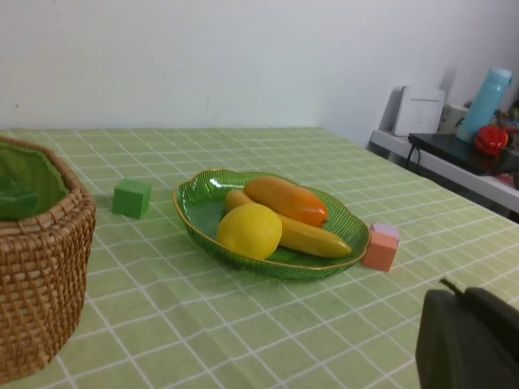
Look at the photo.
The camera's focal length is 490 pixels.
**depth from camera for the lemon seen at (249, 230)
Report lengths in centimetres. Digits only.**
52

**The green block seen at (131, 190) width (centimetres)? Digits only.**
4

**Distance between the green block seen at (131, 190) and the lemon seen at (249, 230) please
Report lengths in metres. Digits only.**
0.16

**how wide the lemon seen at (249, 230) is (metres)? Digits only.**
0.07

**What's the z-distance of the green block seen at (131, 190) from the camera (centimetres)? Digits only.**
58

